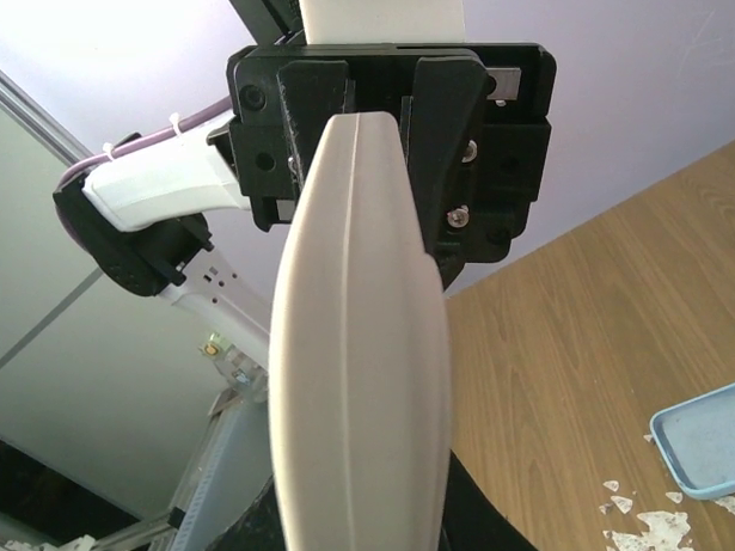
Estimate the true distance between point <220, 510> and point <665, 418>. 68.2 cm.
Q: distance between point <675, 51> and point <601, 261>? 27.6 cm.
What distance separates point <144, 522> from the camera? 84.5 cm.
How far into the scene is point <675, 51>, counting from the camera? 57.8 cm.
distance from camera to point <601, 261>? 58.3 cm.
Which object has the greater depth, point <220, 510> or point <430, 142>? Point <220, 510>.
